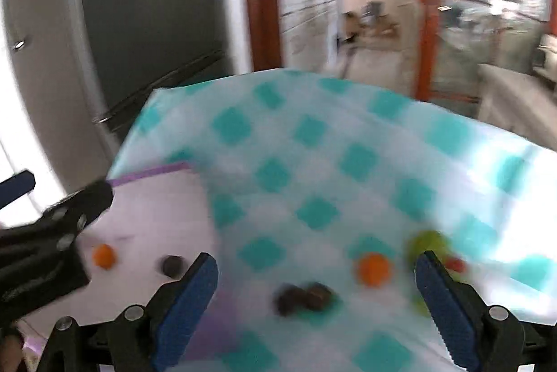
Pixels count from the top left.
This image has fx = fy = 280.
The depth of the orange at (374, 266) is 38.3 cm.
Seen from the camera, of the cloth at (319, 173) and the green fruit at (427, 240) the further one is the cloth.
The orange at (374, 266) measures 5.1 cm across.
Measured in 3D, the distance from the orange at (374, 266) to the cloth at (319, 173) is 22.8 cm.
